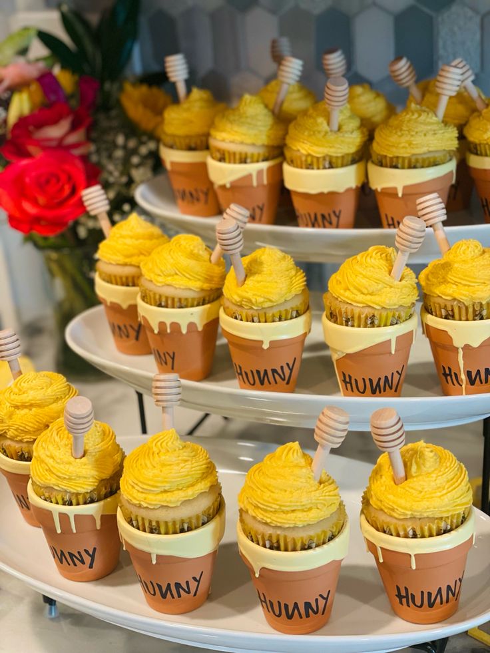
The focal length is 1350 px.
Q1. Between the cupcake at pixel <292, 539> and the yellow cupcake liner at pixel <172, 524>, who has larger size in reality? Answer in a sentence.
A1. Of the cupcake at pixel <292, 539> and the yellow cupcake liner at pixel <172, 524>, the one you would call bigger is the cupcake.

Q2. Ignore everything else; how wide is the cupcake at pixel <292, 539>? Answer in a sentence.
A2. The breadth of the cupcake at pixel <292, 539> is about 65 mm.

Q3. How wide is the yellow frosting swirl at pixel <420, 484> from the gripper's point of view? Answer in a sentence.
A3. The width across the yellow frosting swirl at pixel <420, 484> works out to 59 mm.

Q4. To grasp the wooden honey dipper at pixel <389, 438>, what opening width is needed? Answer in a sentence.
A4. The wooden honey dipper at pixel <389, 438> has a width of 18 mm.

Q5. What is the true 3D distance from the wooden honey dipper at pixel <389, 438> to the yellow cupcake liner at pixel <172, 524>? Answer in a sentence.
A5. The direct distance between the wooden honey dipper at pixel <389, 438> and the yellow cupcake liner at pixel <172, 524> works out to 147 mm.

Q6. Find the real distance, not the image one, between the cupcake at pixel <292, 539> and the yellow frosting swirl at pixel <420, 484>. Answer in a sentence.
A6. The distance separating the cupcake at pixel <292, 539> and the yellow frosting swirl at pixel <420, 484> is roughly 81 mm.

